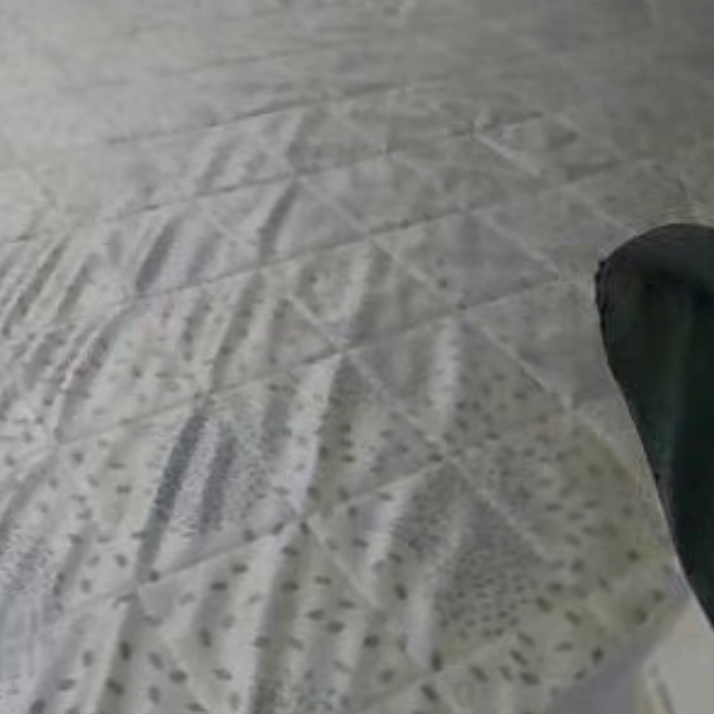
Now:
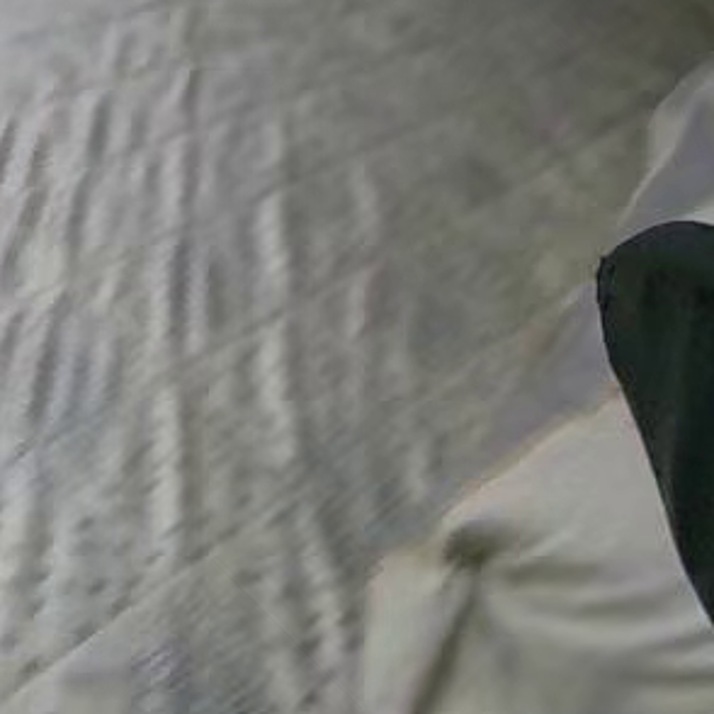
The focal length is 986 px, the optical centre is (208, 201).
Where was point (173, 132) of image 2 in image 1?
[240, 265]
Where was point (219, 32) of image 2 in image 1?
[334, 144]
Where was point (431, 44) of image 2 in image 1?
[591, 172]
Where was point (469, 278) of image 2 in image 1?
[557, 499]
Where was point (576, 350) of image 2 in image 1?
[606, 690]
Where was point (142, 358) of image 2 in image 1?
[103, 560]
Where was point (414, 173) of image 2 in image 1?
[522, 343]
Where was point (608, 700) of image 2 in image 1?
out of view
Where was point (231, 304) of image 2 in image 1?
[236, 500]
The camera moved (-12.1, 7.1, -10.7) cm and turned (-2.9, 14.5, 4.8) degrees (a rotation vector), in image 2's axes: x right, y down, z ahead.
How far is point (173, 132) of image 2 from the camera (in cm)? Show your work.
In image 1: (240, 265)
Lens distortion: small
Without the rotation = (240, 265) rotated by (2.9, -14.5, -4.8) degrees = (-9, 223)
Parallax in x = -9 − 173 = -182 px
Pixels from centre = -9 − 208 = -217 px
Depth = (focal length × move right − pixels from centre × move ahead) ÷ parallax = (986 × (-12.1) − (-217) × (-10.7)) ÷ (-182) = (-11930.6 − 2321.9) ÷ (-182) = -14252.5 ÷ (-182) = 78.3 cm
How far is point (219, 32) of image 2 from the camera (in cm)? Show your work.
In image 1: (334, 144)
Lens distortion: small
Without the rotation = (334, 144) rotated by (2.9, -14.5, -4.8) degrees = (76, 94)
Parallax in x = 76 − 219 = -143 px
Pixels from centre = 76 − 208 = -132 px
Depth = (focal length × move right − pixels from centre × move ahead) ÷ parallax = (986 × (-12.1) − (-132) × (-10.7)) ÷ (-143) = (-11930.6 − 1412.4) ÷ (-143) = -13343 ÷ (-143) = 93.3 cm
